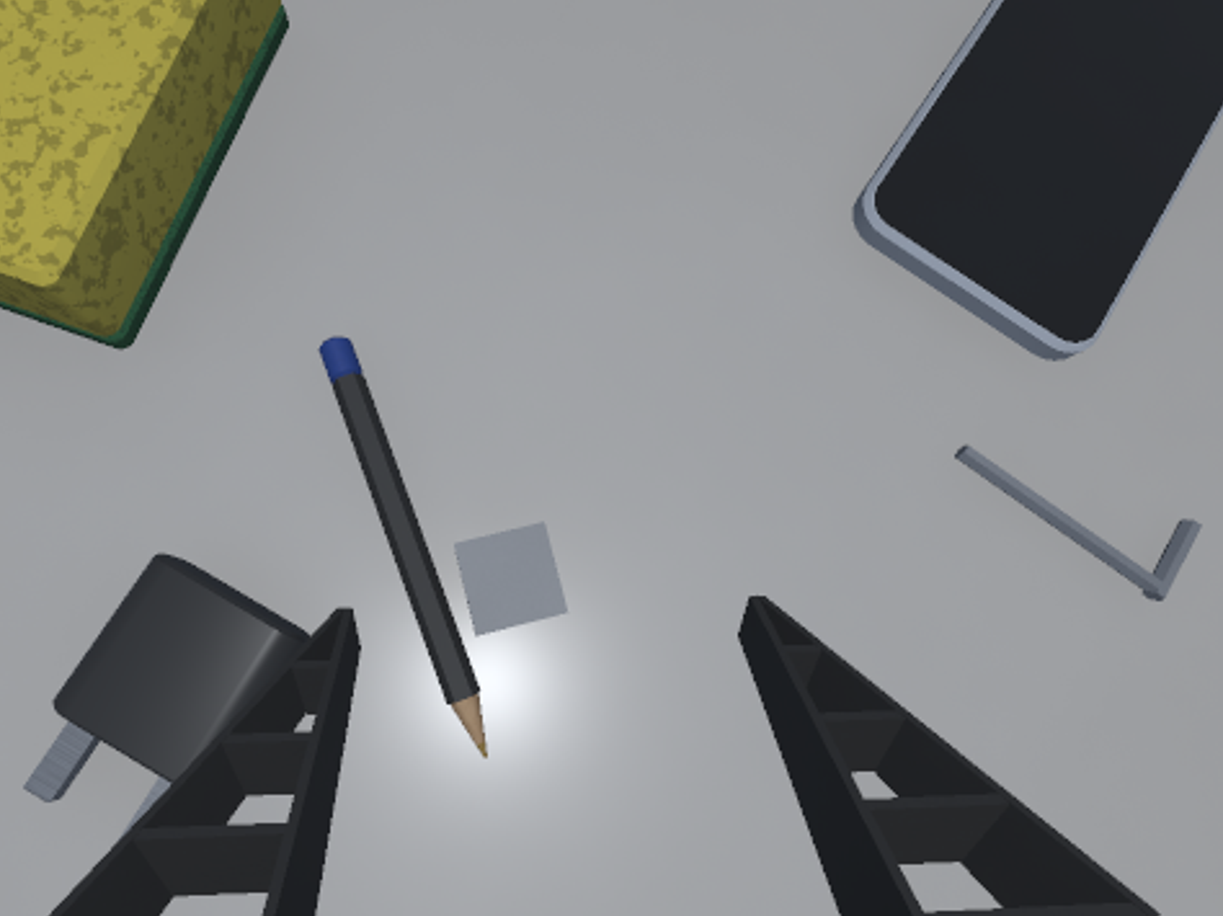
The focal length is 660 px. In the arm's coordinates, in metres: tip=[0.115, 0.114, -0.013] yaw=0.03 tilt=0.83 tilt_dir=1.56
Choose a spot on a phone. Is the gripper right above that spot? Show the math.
Phone: pixel (1069, 119)
Going straight down, the gripper lands at: (537, 624)
Error right in the image ≈ 0.150 m
Error up in the image ≈ 0.133 m
Image right, in the arm's axes = (cos(yaw), sin(yaw)) = (cos(0.03), sin(0.03)) = (1.000, 0.030)
Image up, in the arm's axes = (-sin(yaw), cos(yaw)) = (-0.030, 1.000)
Move = error right · image right + error up · image up = 0.150 · (1.000, 0.030) + 0.133 · (-0.030, 1.000) = (0.146, 0.138) m
Target = tip + move = (0.115, 0.114) + (0.146, 0.138) = (0.261, 0.252) m
Distance to move = √(0.146² + 0.138²) = 0.201 m
Lined up (within 0.02 m)? 0.201 ≥ 0.02, so no
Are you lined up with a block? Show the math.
Block: pixel (509, 579)
Going straight down, the gripper lands at: (537, 624)
Error right in the image ≈ -0.008 m
Error up in the image ≈ 0.009 m
Image right, in the arm's axes = (cos(yaw), sin(yaw)) = (cos(0.03), sin(0.03)) = (1.000, 0.030)
Image up, in the arm's axes = (-sin(yaw), cos(yaw)) = (-0.030, 1.000)
Move = error right · image right + error up · image up = -0.008 · (1.000, 0.030) + 0.009 · (-0.030, 1.000) = (-0.008, 0.009) m
Target = tip + move = (0.115, 0.114) + (-0.008, 0.009) = (0.107, 0.123) m
Distance to move = √((-0.008)² + 0.009²) = 0.012 m
Lined up (within 0.02 m)? 0.012 < 0.02, so yes
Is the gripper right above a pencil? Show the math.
Pencil: pixel (406, 537)
Going straight down, the gripper lands at: (537, 624)
Error right in the image ≈ -0.030 m
Error up in the image ≈ 0.020 m
Image right, in the arm's axes = (cos(yaw), sin(yaw)) = (cos(0.03), sin(0.03)) = (1.000, 0.030)
Image up, in the arm's axes = (-sin(yaw), cos(yaw)) = (-0.030, 1.000)
Move = error right · image right + error up · image up = -0.030 · (1.000, 0.030) + 0.020 · (-0.030, 1.000) = (-0.031, 0.019) m
Target = tip + move = (0.115, 0.114) + (-0.031, 0.019) = (0.084, 0.133) m
Distance to move = √((-0.031)² + 0.019²) = 0.036 m
Lined up (within 0.02 m)? 0.036 ≥ 0.02, so no
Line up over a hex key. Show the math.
Hex key: pixel (1084, 537)
Going straight down, the gripper lands at: (537, 624)
Error right in the image ≈ 0.138 m
Error up in the image ≈ 0.017 m
Image right, in the arm's axes = (cos(yaw), sin(yaw)) = (cos(0.03), sin(0.03)) = (1.000, 0.030)
Image up, in the arm's axes = (-sin(yaw), cos(yaw)) = (-0.030, 1.000)
Move = error right · image right + error up · image up = 0.138 · (1.000, 0.030) + 0.017 · (-0.030, 1.000) = (0.137, 0.021) m
Target = tip + move = (0.115, 0.114) + (0.137, 0.021) = (0.252, 0.135) m
Distance to move = √(0.137² + 0.021²) = 0.139 m
Lined up before moving (within 0.02 m)? 0.139 ≥ 0.02, so no
